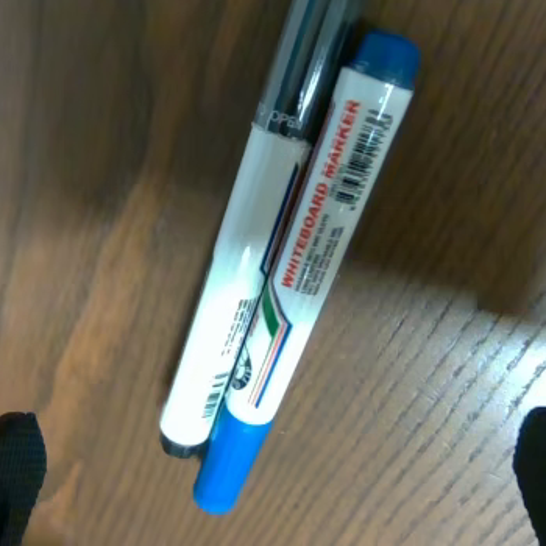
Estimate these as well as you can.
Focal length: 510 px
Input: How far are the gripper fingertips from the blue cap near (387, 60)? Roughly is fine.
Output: roughly 8 cm
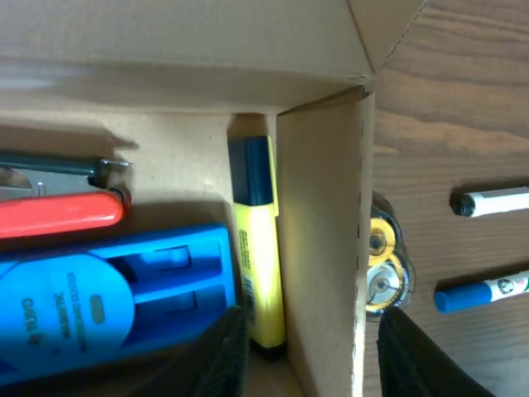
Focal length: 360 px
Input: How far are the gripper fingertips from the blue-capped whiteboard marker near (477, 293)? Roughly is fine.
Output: roughly 19 cm
